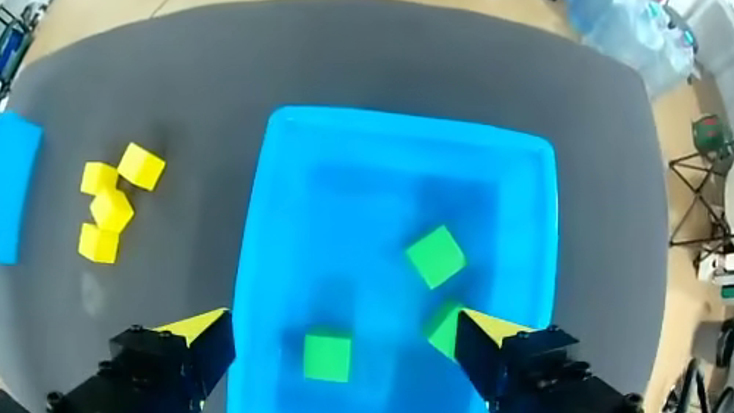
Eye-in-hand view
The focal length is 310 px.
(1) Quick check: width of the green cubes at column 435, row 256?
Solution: 3.0 centimeters.
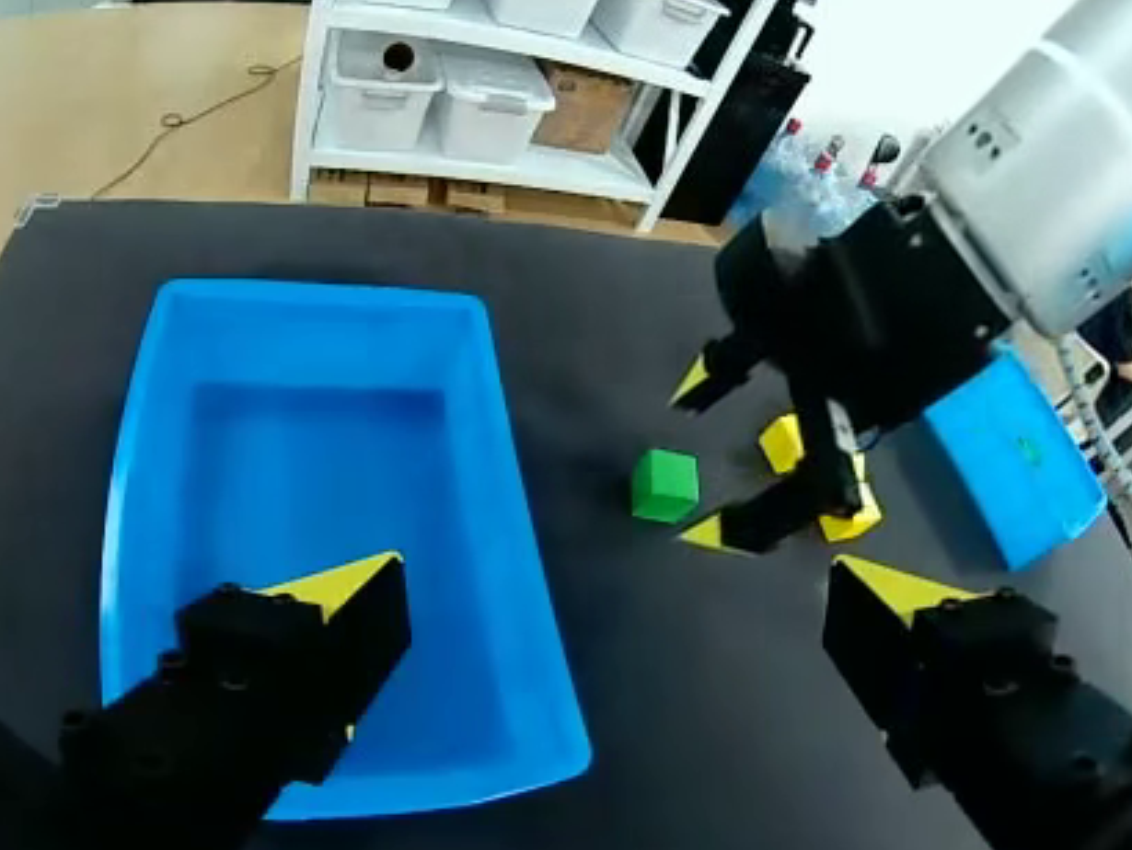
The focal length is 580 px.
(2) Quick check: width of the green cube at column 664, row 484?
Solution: 3.9 centimeters.
